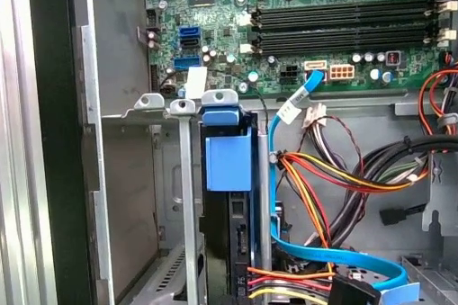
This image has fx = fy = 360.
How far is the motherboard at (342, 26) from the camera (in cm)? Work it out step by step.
Physical size ≈ 23.8 cm
Opposite edges: (147, 26), (450, 26)
Apparent size = 450 - 147 = 303 px
Distance = focal length * physical size / apparent size = 360 * 23.8 / 303 = 28.3 cm
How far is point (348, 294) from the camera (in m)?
0.132
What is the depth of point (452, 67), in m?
0.257
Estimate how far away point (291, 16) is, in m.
0.287
